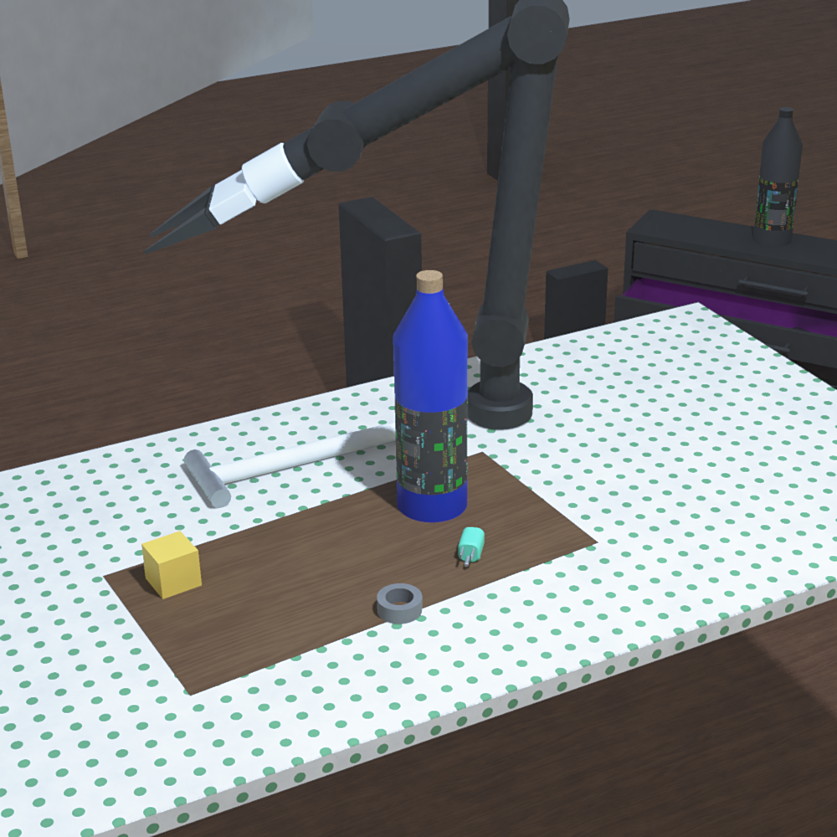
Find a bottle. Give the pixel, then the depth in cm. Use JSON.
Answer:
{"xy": [431, 406], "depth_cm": 176.5}

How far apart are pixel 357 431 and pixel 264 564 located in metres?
0.289

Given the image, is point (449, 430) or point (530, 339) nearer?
point (449, 430)

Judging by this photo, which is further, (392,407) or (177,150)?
(177,150)

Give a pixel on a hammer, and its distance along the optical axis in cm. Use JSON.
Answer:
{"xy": [278, 460], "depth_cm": 194.2}

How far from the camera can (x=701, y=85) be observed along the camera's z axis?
608.3 centimetres

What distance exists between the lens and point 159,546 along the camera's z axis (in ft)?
5.644

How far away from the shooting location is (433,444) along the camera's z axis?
1.790 meters

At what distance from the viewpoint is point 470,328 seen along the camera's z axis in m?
4.166

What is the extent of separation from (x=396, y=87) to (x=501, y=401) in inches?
17.53

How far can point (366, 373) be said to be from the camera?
346.6 cm

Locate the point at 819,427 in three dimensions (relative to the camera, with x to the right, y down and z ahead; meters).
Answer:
(0.544, 0.012, 2.036)

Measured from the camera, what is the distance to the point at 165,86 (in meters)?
5.926

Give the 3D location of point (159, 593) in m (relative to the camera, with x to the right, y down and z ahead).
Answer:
(-0.296, 0.200, 1.720)

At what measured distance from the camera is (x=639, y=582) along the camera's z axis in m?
1.731

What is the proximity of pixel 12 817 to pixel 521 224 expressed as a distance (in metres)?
0.946

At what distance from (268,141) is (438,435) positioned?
397.0cm

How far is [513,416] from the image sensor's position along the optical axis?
6.664 ft
